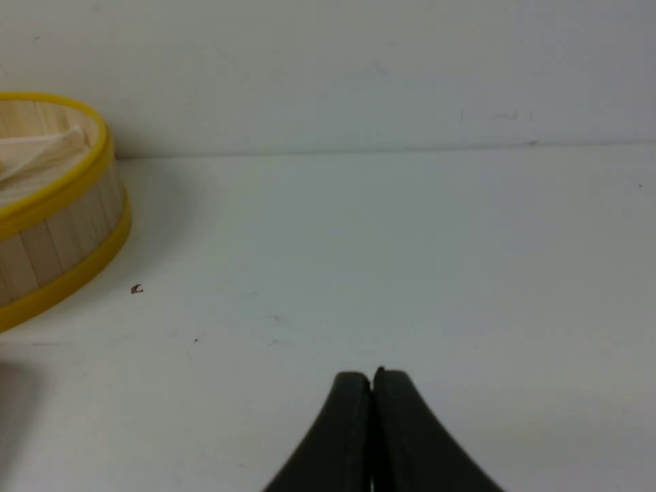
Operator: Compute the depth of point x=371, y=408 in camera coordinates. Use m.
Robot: 0.103m
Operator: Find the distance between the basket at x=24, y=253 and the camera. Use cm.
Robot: 35.5cm
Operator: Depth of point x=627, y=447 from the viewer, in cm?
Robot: 29.0cm
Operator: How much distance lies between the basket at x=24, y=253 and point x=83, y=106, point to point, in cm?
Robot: 15.7cm
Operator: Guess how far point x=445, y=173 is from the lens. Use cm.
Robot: 50.8cm
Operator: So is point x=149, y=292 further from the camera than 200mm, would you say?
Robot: yes
